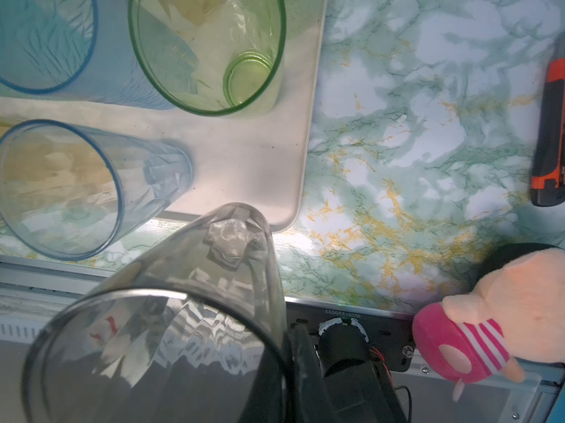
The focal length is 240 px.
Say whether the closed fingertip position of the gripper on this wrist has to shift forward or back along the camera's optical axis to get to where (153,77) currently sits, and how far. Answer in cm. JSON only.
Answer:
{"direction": "forward", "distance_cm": 3.4}

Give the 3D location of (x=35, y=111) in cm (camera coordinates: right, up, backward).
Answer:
(-28.4, 10.8, -27.2)

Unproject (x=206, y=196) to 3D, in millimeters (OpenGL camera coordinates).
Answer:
(-91, 17, -287)

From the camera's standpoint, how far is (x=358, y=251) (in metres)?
0.30

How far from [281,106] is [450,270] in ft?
0.92

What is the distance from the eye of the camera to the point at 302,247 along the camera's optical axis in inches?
11.85

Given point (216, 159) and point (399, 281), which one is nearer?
point (216, 159)

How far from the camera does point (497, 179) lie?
0.27m

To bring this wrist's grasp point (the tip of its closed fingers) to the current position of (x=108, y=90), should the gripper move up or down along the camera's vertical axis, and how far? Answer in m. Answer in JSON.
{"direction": "up", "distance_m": 0.124}

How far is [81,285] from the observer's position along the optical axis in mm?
328

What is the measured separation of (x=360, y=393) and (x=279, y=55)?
0.24m

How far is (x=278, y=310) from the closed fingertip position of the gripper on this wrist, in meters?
0.01

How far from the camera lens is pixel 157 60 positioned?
0.445ft

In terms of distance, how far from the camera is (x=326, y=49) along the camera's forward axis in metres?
0.25

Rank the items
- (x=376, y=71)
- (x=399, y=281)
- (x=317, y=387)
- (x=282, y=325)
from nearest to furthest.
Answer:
1. (x=317, y=387)
2. (x=282, y=325)
3. (x=376, y=71)
4. (x=399, y=281)

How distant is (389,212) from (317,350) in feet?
0.58

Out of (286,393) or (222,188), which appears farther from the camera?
(222,188)

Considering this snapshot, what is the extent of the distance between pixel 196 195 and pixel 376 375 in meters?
0.26

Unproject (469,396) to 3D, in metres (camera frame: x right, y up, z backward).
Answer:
(0.267, -0.249, -0.344)

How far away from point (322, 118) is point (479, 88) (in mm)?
168

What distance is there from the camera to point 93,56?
0.13 metres

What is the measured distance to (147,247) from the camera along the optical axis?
31.0cm

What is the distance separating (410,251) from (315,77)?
223 millimetres

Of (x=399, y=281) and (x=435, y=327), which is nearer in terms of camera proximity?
(x=435, y=327)

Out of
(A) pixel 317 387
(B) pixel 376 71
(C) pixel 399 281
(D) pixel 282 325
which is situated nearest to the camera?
(A) pixel 317 387

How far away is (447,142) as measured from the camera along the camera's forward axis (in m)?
0.26

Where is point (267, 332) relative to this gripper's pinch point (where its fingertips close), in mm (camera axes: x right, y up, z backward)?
(-4, 12, 19)
